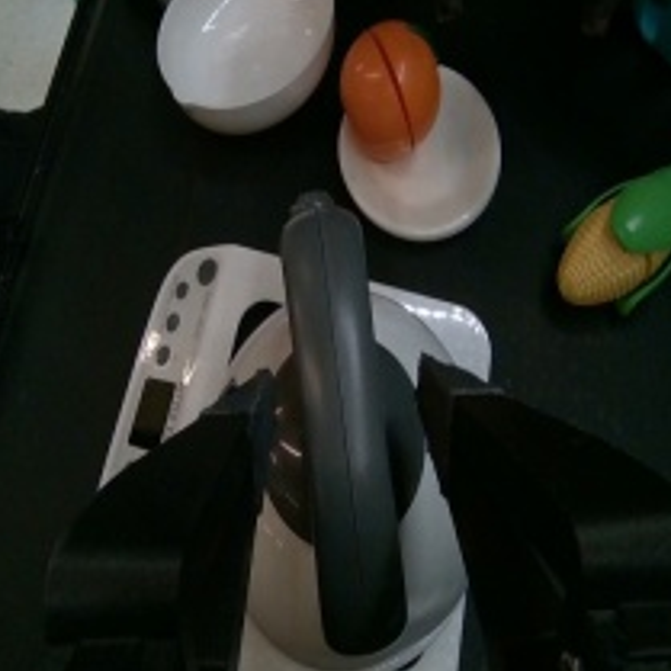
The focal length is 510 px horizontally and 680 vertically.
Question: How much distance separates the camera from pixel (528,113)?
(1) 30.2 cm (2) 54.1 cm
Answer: 1

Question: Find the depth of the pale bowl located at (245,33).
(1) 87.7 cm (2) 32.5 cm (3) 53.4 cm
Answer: 2

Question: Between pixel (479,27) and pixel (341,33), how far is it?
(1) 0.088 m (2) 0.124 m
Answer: 1

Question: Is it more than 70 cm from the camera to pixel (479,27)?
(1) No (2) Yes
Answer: 1

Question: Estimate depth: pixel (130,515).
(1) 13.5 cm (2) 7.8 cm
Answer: 2

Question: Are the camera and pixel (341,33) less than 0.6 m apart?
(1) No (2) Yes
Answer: 2

